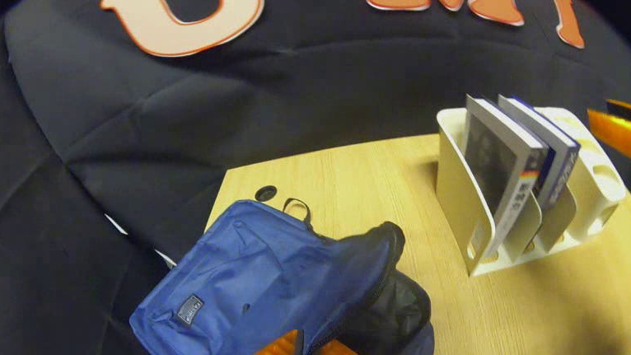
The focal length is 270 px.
Prompt: What is the distance between the camera and the blue schoolbag @ <259, 292>?
Response: 0.325 m

Prompt: Need the camera-distance difference: the spot at pixel <385, 185> minus the spot at pixel <415, 36>.
Response: 0.131 m

Prompt: Is it the spot at pixel <364, 58> or the spot at pixel <512, 202> that's closer to the camera?
Response: the spot at pixel <512, 202>

Prompt: What depth does the camera see the spot at pixel <453, 220> at?
Response: 0.427 m

Prompt: If I'm looking through this camera, how far away is the spot at pixel <409, 268>?
Response: 0.392 m

Prompt: camera to the spot at pixel <128, 159> distance pls
Response: 0.565 m

Prompt: Now find how far the blue schoolbag @ <259, 292> is from the spot at pixel <415, 36>.
Response: 0.595 m

